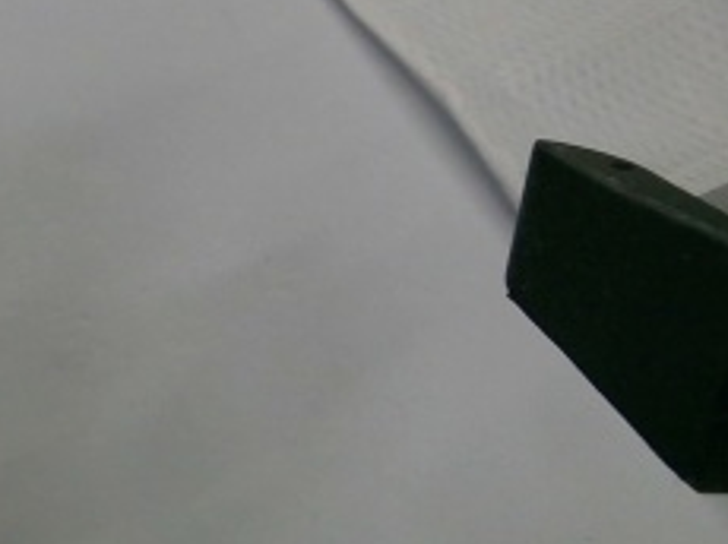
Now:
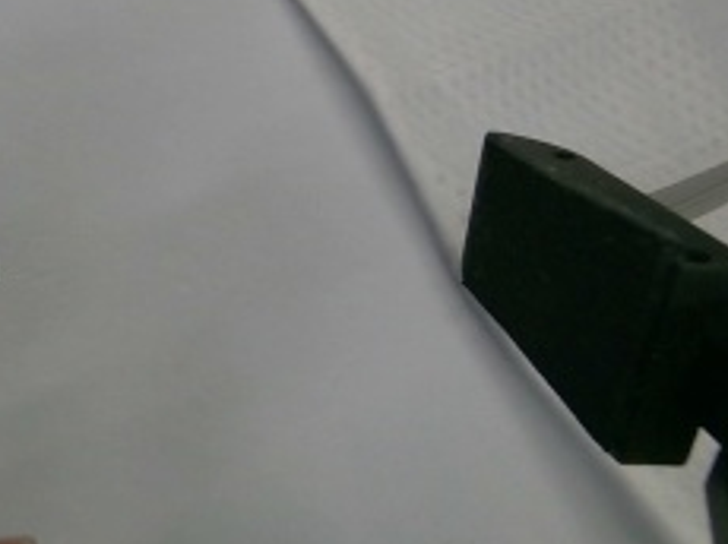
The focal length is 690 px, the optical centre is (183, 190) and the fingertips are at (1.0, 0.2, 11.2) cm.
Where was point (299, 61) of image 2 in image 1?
[368, 77]
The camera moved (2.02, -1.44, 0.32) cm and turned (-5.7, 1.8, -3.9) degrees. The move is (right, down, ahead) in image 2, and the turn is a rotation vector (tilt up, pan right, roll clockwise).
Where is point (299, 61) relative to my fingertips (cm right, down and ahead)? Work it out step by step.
Match in image 1: (368, 77)
Lens distortion: small
Without the rotation = (368, 77) rotated by (5.7, -1.8, 3.9) degrees = (358, 19)
Disparity in x = 358 - 299 = 59 px
Pixels from centre = 358 - 183 = 175 px
Depth = (focal length * move right - pixels from centre * move ahead) / disparity = (690 * 2.02 - 175 * 0.32) / 59 = (1393.8 - 56) / 59 = 1337.8 / 59 = 22.7 cm
Right of the camera = (x - centre x) * depth / focal length = (299 - 183) * 22.7 / 690 = 3.8 cm
Down from the camera = (y - centre y) * depth / focal length = (61 - 190) * 22.7 / 690 = -4.2 cm
From the fingertips = (right, down, depth) - fingertips = (3.8, -4.2, 22.7) - (1.0, 0.2, 11.2) = (2.8, -4.4, 11.5) cm
Would closing now pinch that exact spot? no
